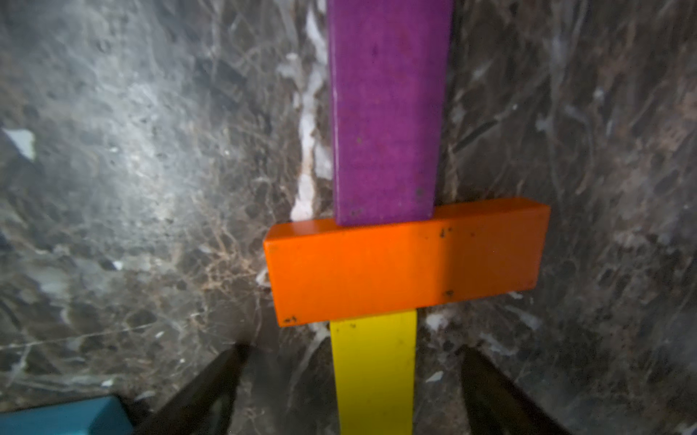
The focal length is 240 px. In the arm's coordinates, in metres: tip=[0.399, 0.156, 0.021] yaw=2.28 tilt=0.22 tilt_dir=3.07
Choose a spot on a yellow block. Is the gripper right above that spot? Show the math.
Yellow block: pixel (373, 372)
Where the gripper would land: (346, 362)
Error right in the image: about 0.008 m
Error up in the image: about 0.003 m
Image right, in the arm's axes = (cos(yaw), sin(yaw)) = (cos(2.28), sin(2.28)) = (-0.651, 0.759)
Image up, in the arm's axes = (-sin(yaw), cos(yaw)) = (-0.759, -0.651)
Move = error right * image right + error up * image up = 0.008 * (-0.651, 0.759) + 0.003 * (-0.759, -0.651) = (-0.007, 0.004) m
New position = tip + move = (0.399, 0.156) + (-0.007, 0.004) = (0.392, 0.160) m
Length of the move = sqrt((-0.007)^2 + 0.004^2) = 0.008 m
Lined up (within 0.02 m)? 0.008 < 0.02, so yes
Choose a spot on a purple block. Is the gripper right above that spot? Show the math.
Purple block: pixel (385, 113)
Where the gripper would land: (346, 362)
Error right in the image: about 0.007 m
Error up in the image: about 0.084 m
Image right, in the arm's axes = (cos(yaw), sin(yaw)) = (cos(2.28), sin(2.28)) = (-0.651, 0.759)
Image up, in the arm's axes = (-sin(yaw), cos(yaw)) = (-0.759, -0.651)
Move = error right * image right + error up * image up = 0.007 * (-0.651, 0.759) + 0.084 * (-0.759, -0.651) = (-0.068, -0.049) m
New position = tip + move = (0.399, 0.156) + (-0.068, -0.049) = (0.331, 0.107) m
Length of the move = sqrt((-0.068)^2 + (-0.049)^2) = 0.084 m
Lined up (within 0.02 m)? 0.084 >= 0.02, so no
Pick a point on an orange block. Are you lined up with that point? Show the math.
Orange block: pixel (407, 260)
Where the gripper would land: (346, 362)
Error right in the image: about 0.017 m
Error up in the image: about 0.045 m
Image right, in the arm's axes = (cos(yaw), sin(yaw)) = (cos(2.28), sin(2.28)) = (-0.651, 0.759)
Image up, in the arm's axes = (-sin(yaw), cos(yaw)) = (-0.759, -0.651)
Move = error right * image right + error up * image up = 0.017 * (-0.651, 0.759) + 0.045 * (-0.759, -0.651) = (-0.045, -0.016) m
New position = tip + move = (0.399, 0.156) + (-0.045, -0.016) = (0.354, 0.140) m
Length of the move = sqrt((-0.045)^2 + (-0.016)^2) = 0.048 m
Lined up (within 0.02 m)? 0.048 >= 0.02, so no
